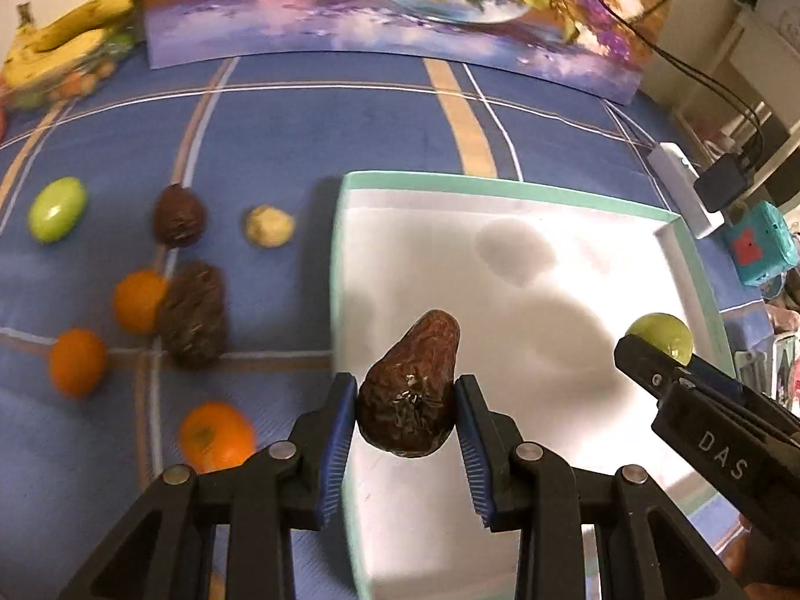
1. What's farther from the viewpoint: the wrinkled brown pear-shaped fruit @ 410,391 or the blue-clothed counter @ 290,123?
The blue-clothed counter
